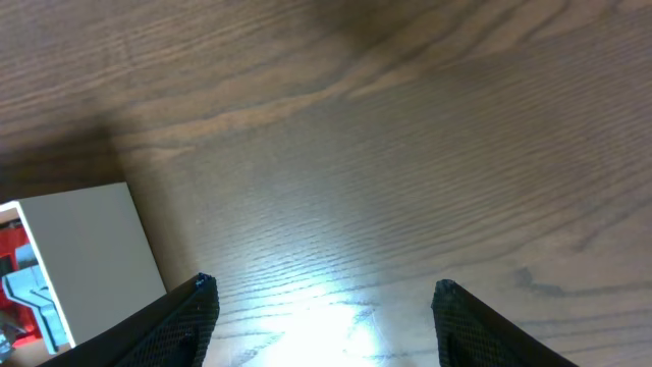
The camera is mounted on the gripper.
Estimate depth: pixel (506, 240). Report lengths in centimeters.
approximately 27.9 centimeters
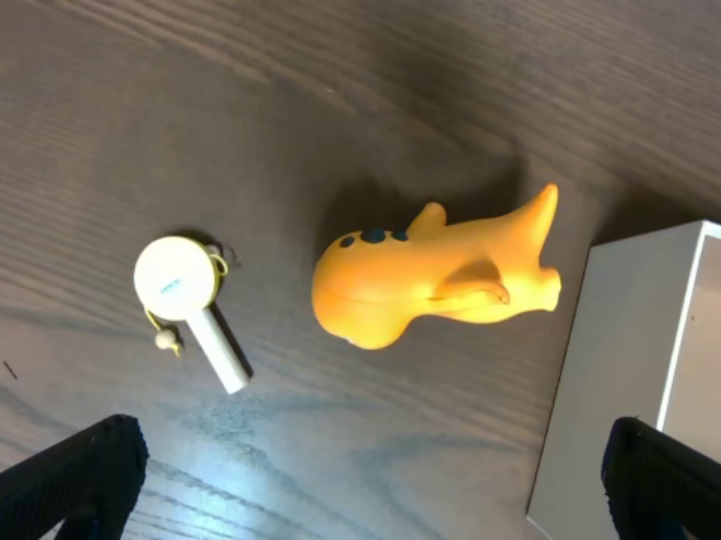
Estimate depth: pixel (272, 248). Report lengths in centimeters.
approximately 31.4 centimeters
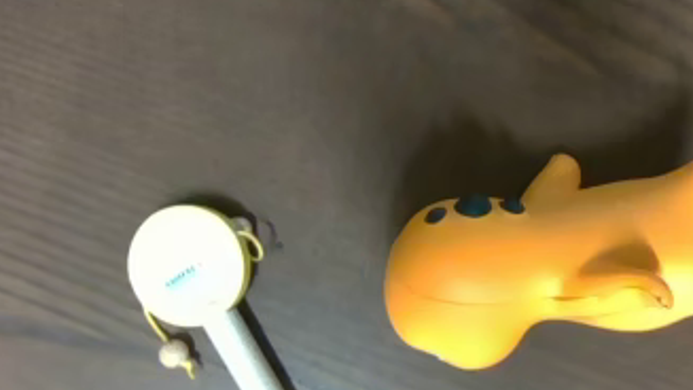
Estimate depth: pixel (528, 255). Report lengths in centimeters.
approximately 23.7 centimeters
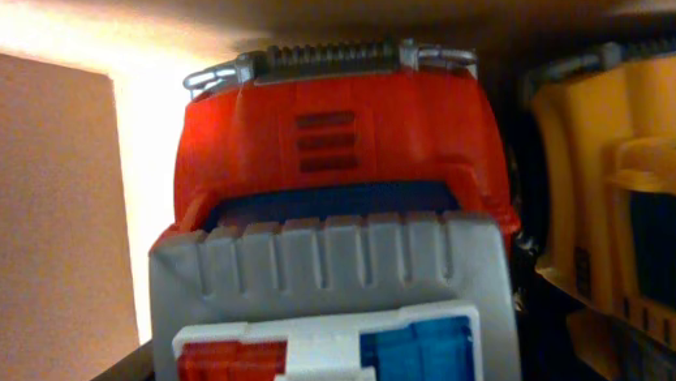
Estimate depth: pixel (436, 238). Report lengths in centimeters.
approximately 5.8 centimeters
